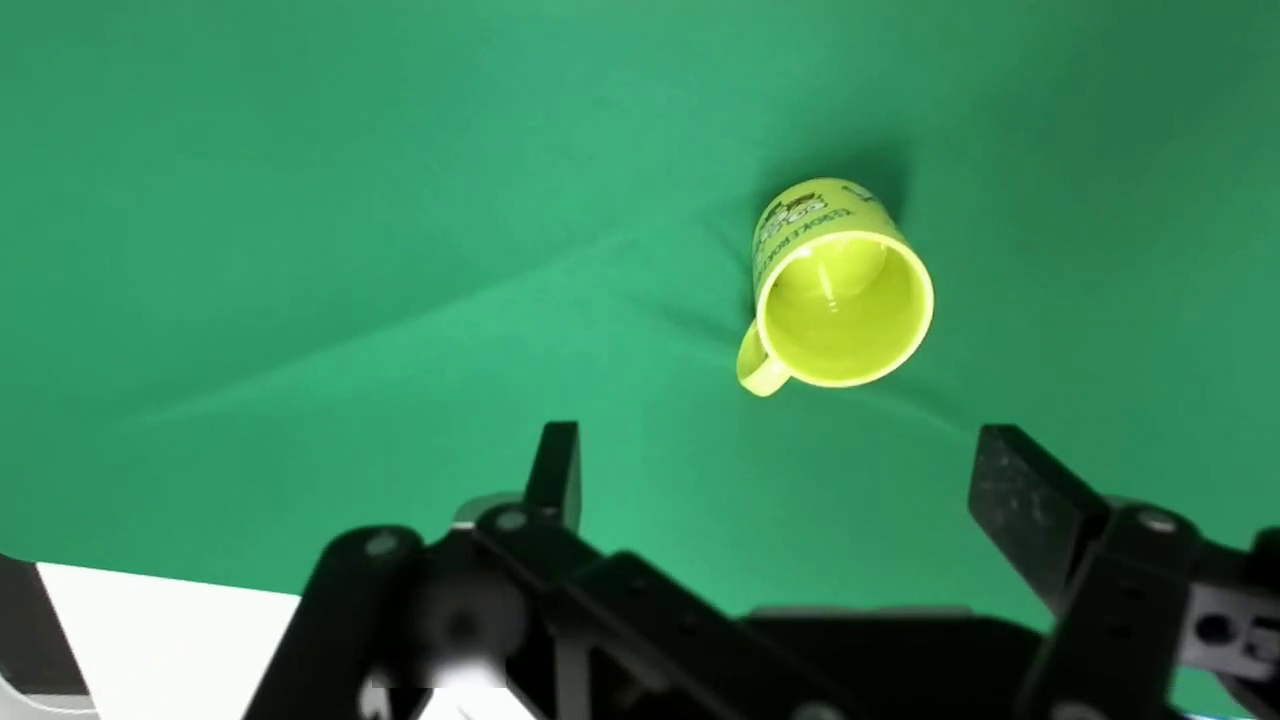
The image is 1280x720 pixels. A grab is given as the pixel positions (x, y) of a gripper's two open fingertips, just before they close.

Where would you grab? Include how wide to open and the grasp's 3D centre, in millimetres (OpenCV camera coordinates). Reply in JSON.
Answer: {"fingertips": [[753, 253], [929, 263]], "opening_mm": 90, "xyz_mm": [102, -55, 379]}

